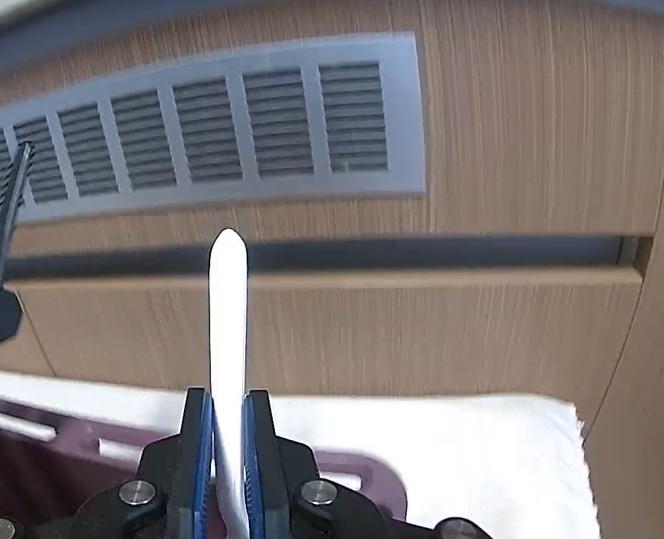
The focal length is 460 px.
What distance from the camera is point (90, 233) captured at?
258mm

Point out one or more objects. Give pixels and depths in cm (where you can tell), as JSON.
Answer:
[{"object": "dark spoon", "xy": [7, 218]}, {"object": "wood-faced cabinet", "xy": [492, 300], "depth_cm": 26.3}, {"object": "white spoon", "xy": [229, 315], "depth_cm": 11.9}, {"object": "maroon plastic tray", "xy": [52, 449], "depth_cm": 14.7}, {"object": "white cloth", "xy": [469, 449], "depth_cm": 25.9}]

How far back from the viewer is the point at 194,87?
0.696 ft

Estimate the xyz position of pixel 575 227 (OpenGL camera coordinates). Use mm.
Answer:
(141, 24, -235)

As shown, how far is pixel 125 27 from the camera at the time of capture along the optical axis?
7.71 inches

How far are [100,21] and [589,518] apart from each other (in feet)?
1.276

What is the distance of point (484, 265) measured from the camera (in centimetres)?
26.0

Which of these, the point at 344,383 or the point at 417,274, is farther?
the point at 344,383

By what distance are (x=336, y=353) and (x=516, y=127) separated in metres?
0.173

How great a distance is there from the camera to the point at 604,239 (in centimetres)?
23.9

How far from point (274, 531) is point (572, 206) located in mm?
229

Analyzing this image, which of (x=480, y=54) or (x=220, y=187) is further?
(x=220, y=187)

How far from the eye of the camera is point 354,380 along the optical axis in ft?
0.981

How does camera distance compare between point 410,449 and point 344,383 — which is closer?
point 410,449

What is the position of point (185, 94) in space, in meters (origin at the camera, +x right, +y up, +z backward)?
(-0.071, 0.090, -0.214)

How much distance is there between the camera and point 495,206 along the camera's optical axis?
23.4 centimetres

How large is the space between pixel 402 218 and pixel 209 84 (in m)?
0.120

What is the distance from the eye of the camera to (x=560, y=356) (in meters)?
0.278
